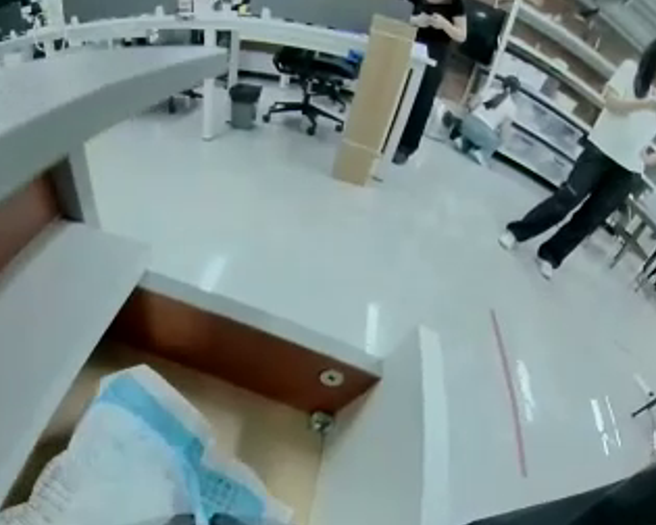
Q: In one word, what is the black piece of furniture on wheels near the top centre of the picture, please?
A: Chair
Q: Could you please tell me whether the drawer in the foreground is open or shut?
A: The drawer is open.
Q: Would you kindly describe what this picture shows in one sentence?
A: A blue and white package sits at an open drawer in the foreground, while several people are in a bright room with desks, shelves and a shiny pale floor behind it.
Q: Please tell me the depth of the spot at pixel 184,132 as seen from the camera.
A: 83 inches
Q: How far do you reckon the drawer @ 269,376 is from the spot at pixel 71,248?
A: 4 inches
